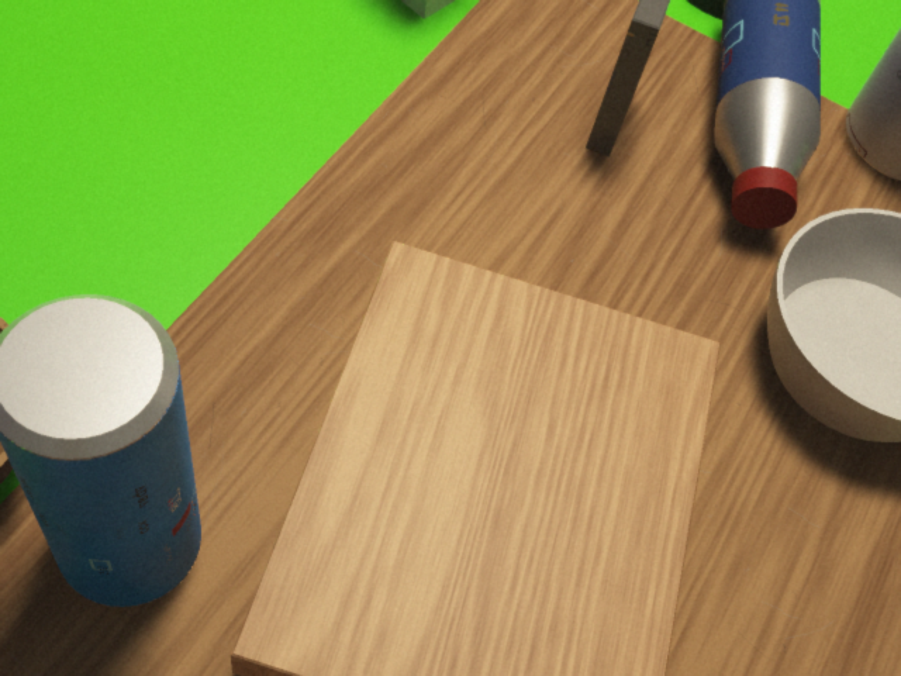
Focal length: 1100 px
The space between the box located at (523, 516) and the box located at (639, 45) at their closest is 10.7 cm.
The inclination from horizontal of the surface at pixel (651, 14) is 0°.
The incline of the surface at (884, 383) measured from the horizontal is 0°.
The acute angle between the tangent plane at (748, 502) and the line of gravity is 90°.
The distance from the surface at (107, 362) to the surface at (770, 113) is 34.7 cm.
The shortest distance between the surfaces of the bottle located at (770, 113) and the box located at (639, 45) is 3.9 cm.
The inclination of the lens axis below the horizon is 57°.
